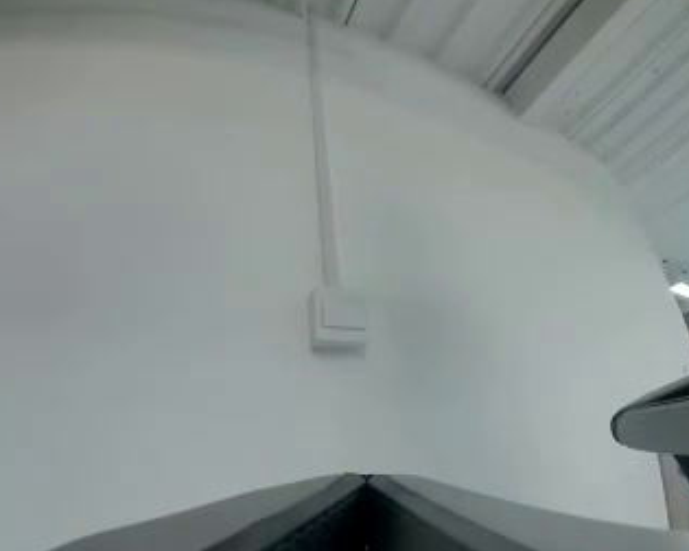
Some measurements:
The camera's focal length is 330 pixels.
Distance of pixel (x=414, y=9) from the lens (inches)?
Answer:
Close to 45 in.
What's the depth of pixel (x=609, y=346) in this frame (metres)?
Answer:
I'd say 0.82 m.
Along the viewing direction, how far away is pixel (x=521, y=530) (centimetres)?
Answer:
Maybe 5 cm.
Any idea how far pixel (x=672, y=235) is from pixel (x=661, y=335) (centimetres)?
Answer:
The distance is about 272 cm.
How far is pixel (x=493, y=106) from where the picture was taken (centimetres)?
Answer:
I'd say 135 cm.
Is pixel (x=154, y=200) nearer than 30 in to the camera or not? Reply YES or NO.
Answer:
YES
